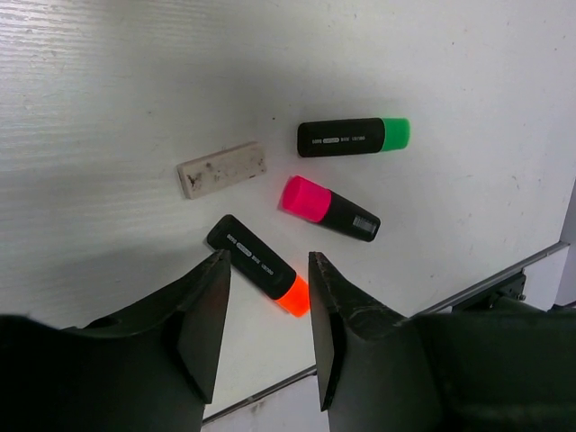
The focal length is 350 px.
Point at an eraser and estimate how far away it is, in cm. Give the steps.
Location: (222, 169)
Edge pixels: (180, 184), (264, 155)
Size in the image = √((264 - 180)² + (184 - 155)²) = 89 px
Physical size ≈ 5.6 cm
Depth = focal length · physical size / size in the image = 350 · 5.6 / 89 = 22.0 cm
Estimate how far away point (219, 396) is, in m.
0.271
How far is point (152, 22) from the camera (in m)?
0.180
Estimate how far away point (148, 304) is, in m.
0.088
